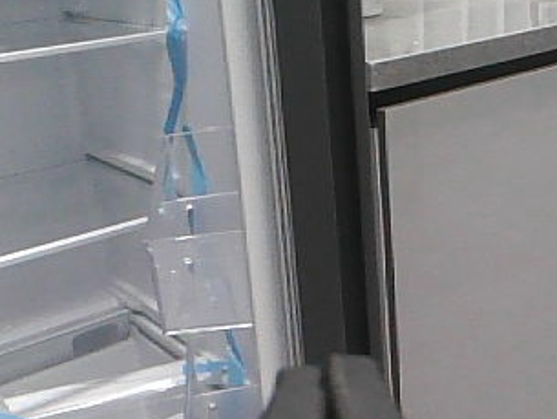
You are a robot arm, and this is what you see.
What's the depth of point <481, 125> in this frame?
132.1 centimeters
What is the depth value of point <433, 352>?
131.8 centimeters
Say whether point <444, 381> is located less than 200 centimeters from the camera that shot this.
yes
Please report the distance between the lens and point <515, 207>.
139.0 centimeters
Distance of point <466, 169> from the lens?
131.5 centimeters
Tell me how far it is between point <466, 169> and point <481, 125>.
7.1 centimeters
